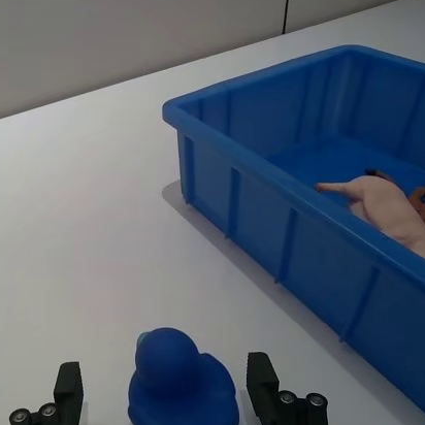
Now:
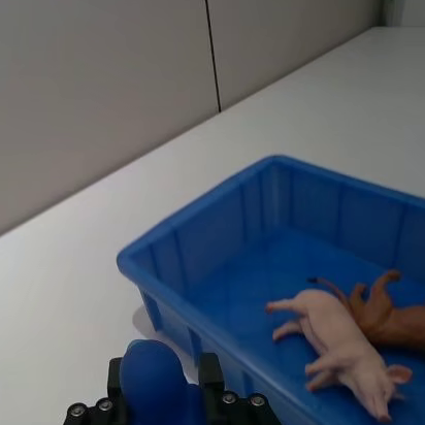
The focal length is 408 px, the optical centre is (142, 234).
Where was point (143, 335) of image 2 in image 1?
[174, 208]
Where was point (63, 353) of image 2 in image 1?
[83, 209]
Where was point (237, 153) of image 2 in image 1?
hidden
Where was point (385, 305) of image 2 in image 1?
out of view
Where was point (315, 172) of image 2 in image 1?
[397, 62]
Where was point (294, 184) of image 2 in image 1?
[367, 79]
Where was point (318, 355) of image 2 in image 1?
hidden
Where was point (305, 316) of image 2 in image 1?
[359, 199]
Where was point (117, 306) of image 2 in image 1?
[146, 178]
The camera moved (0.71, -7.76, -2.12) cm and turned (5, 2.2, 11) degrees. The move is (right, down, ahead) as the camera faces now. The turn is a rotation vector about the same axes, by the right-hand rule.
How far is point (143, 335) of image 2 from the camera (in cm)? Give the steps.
Same point in image 1: (174, 208)
Lens distortion: small
Without the rotation = (174, 208) rotated by (-5, -2.2, -11) degrees = (156, 239)
Parallax in y = 239 - 335 = -96 px
Pixels from centre = 239 - 234 = 5 px
Depth = (focal length * move down - pixels from centre * move ahead) / parallax = (408 * (-7.76) - 5 * (-2.12)) / (-96) = (-3166.08 - (-10.6)) / (-96) = -3155.48 / (-96) = 32.9 cm
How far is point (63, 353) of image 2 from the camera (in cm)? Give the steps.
Same point in image 1: (83, 209)
Lens distortion: small
Without the rotation = (83, 209) rotated by (-5, -2.2, -11) degrees = (67, 258)
Parallax in y = 258 - 353 = -95 px
Pixels from centre = 258 - 234 = 24 px
Depth = (focal length * move down - pixels from centre * move ahead) / parallax = (408 * (-7.76) - 24 * (-2.12)) / (-95) = (-3166.08 - (-50.88)) / (-95) = -3115.2 / (-95) = 32.8 cm
